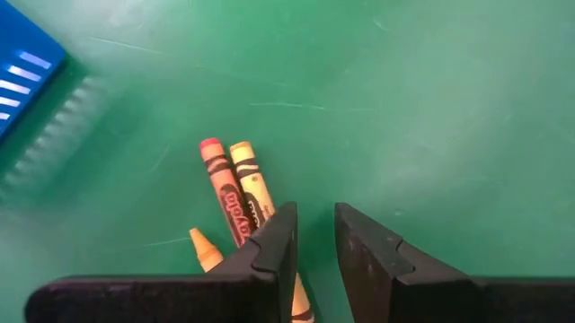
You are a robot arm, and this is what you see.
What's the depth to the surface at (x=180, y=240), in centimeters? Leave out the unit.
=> 12.1
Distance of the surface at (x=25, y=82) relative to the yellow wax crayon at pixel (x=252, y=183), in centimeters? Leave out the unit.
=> 11.1
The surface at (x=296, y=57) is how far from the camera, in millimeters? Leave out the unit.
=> 125
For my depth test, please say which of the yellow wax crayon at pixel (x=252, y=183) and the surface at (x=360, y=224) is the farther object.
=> yellow wax crayon at pixel (x=252, y=183)
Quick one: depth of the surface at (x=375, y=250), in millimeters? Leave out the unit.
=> 68
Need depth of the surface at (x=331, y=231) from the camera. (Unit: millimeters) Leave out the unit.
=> 116
